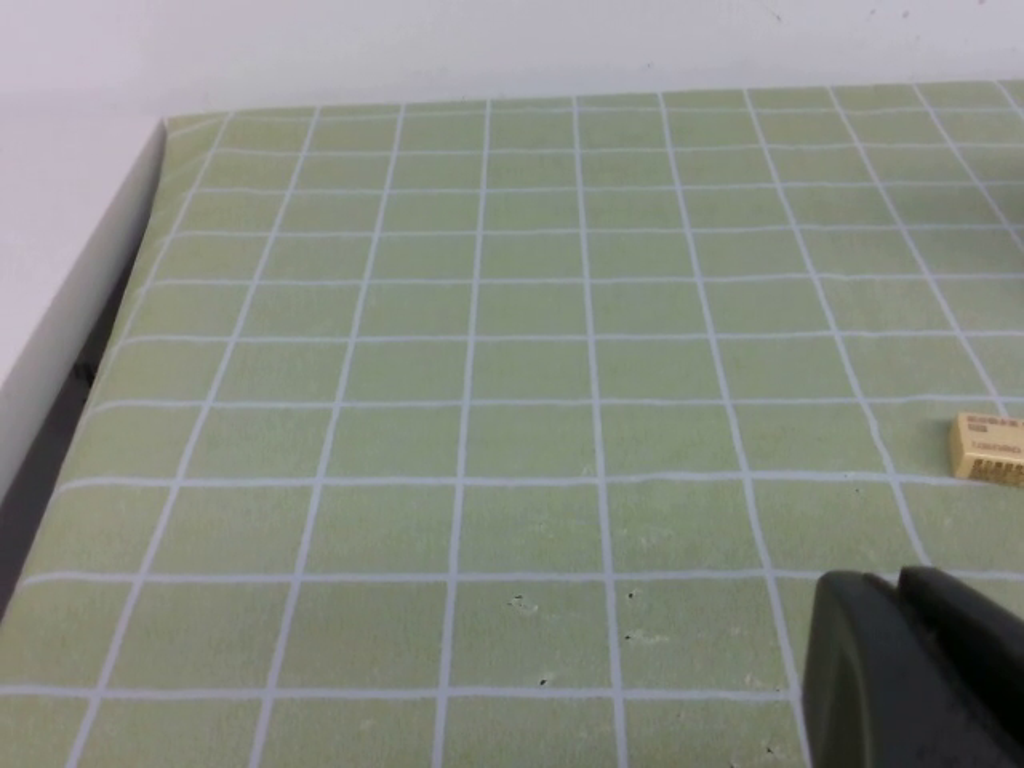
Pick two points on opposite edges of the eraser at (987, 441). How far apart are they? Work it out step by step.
Physical size: about 2.3 cm
Endpoints: (984, 480), (990, 414)
Apparent size = sqrt((990 - 984)^2 + (480 - 414)^2) = 66 px
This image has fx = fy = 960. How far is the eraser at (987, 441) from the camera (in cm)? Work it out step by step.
Depth = focal length * physical size / apparent size = 960 * 2.3 / 66 = 33.5 cm
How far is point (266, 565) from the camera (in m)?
0.306
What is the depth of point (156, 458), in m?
0.344
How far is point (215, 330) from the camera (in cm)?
40.2
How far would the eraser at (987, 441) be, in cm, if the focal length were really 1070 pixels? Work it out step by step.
Depth = focal length * physical size / apparent size = 1070 * 2.3 / 66 = 37.3 cm
